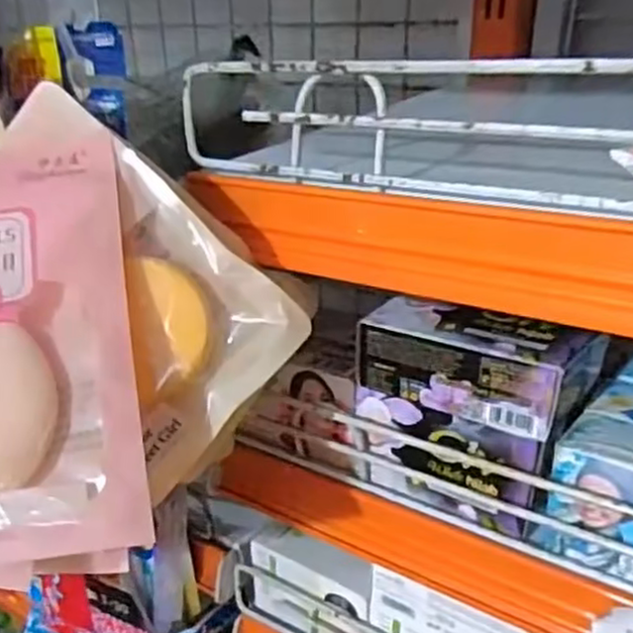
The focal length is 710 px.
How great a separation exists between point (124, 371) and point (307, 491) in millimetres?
162

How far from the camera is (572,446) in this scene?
0.301 meters

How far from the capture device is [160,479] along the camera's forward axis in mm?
289

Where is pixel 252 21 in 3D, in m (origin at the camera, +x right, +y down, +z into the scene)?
(-0.070, -0.280, 0.773)

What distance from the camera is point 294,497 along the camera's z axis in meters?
0.394

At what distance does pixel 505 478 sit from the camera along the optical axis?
0.318 m

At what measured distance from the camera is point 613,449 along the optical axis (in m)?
0.297

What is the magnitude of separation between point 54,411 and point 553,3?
0.512 meters

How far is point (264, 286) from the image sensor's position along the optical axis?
300 mm

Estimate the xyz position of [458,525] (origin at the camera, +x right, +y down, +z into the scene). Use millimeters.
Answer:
(67, 103, 339)

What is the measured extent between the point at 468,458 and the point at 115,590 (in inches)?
11.55

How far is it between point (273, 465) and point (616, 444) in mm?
181

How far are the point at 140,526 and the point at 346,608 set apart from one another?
0.220 metres

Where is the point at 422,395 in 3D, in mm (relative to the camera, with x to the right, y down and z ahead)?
(47, 39, 329)

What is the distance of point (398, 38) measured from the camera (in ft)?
2.265

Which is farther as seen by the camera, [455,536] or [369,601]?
[369,601]

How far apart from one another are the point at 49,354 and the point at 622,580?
251 mm

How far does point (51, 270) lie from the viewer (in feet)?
0.898

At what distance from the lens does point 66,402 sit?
25.7 centimetres
